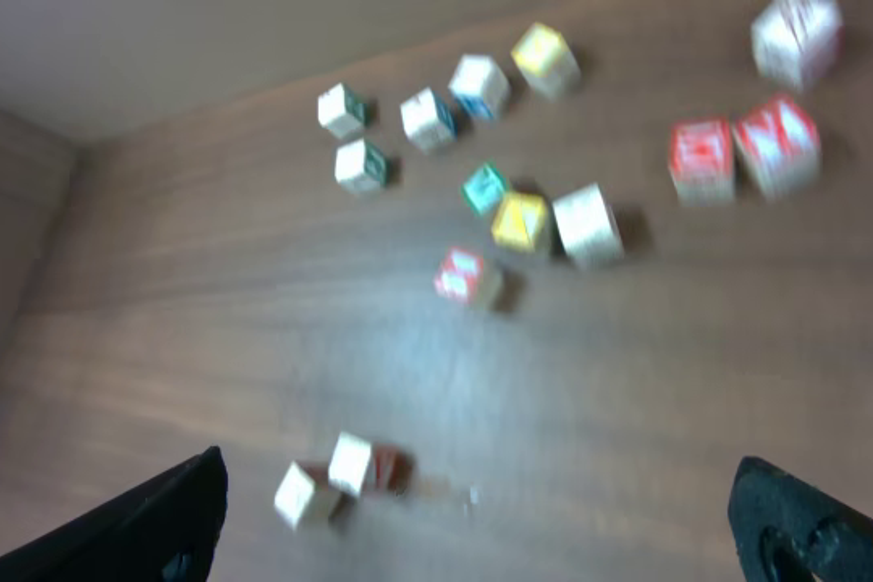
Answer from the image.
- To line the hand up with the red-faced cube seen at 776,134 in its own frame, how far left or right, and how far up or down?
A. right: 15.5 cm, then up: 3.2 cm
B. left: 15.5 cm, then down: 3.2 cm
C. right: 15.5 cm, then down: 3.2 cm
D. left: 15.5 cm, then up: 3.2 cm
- A
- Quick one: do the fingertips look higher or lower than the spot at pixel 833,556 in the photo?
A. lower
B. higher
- B
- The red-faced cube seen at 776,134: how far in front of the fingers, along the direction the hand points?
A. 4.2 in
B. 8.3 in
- B
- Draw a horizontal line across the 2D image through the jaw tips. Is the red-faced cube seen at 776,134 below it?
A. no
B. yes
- A
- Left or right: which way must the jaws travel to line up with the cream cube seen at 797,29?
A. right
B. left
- A
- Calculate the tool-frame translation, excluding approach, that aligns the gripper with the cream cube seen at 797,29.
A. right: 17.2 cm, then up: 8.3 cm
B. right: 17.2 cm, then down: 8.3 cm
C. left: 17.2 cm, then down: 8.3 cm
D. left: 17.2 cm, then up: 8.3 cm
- A
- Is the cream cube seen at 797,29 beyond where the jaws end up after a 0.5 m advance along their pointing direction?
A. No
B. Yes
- A
